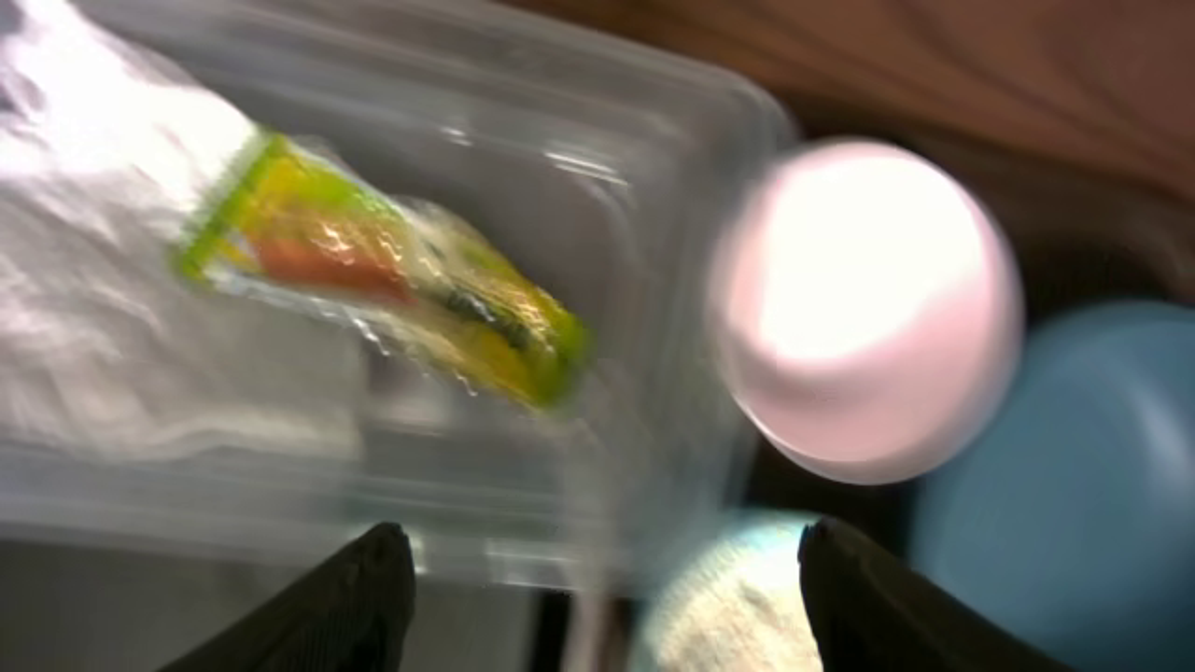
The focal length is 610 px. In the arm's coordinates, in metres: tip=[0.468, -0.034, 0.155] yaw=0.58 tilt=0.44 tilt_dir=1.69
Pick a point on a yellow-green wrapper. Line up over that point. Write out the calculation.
Yellow-green wrapper: at (363, 258)
Spot straight below the gripper: (522, 401)
Offset right in the picture ≈ -0.056 m
Offset up in the picture ≈ 0.053 m
Picture right, in the arm's axes = (cos(yaw), sin(yaw)) = (cos(0.58), sin(0.58)) = (0.836, 0.548)
Picture up, in the arm's axes = (-sin(yaw), cos(yaw)) = (-0.548, 0.836)
Move = offset right × picture right + offset up × picture up = -0.056 × (0.836, 0.548) + 0.053 × (-0.548, 0.836) = (-0.076, 0.014) m
Target = tip + move = (0.468, -0.034) + (-0.076, 0.014) = (0.392, -0.020) m
Distance to move = √((-0.076)² + 0.014²) = 0.077 m
Lined up to begin with (within 0.02 m)? 0.077 ≥ 0.02, so no
